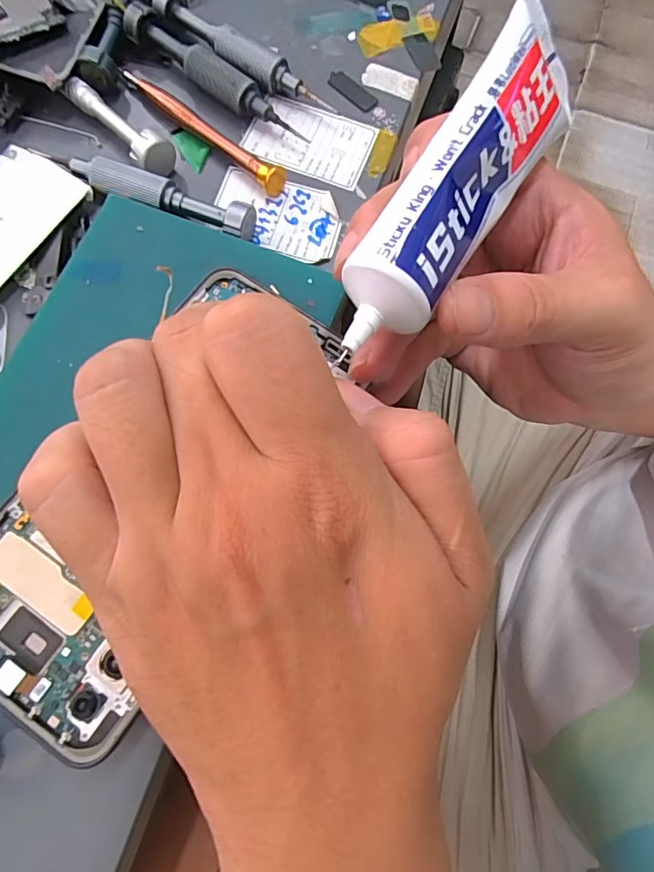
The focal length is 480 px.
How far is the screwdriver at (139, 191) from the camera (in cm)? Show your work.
Edges: (49, 158), (255, 225)
Real span parallel to the image plane ≈ 9.5 cm
Apparent span = √((255 − 49)² + (225 − 158)²) = 217 px
Depth = focal length × real span ÷ apparent span = 480 × 9.5 ÷ 217 = 21.0 cm
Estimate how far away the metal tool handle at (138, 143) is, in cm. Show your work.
Edges: (62, 90), (174, 167)
Real span parallel to the image plane ≈ 6.2 cm
Apparent span = √((174 − 62)² + (167 − 90)²) = 136 px
Depth = focal length × real span ÷ apparent span = 480 × 6.2 ÷ 136 = 21.9 cm
